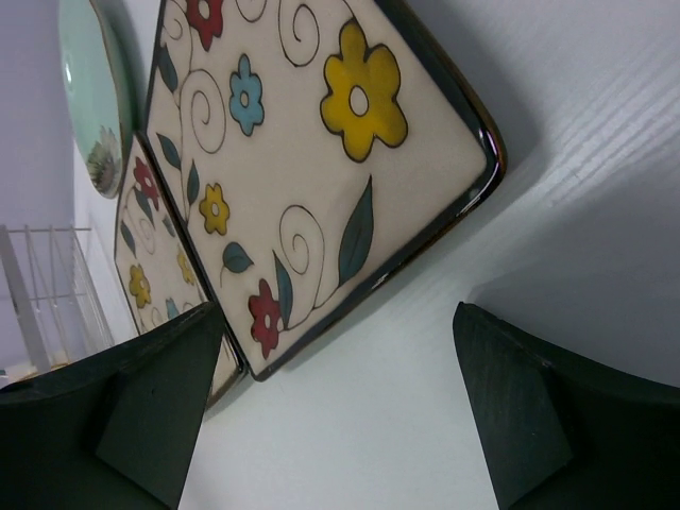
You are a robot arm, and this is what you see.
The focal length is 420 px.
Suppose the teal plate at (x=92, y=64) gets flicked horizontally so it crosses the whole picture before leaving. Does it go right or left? Right.
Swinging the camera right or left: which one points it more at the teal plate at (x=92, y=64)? Left.
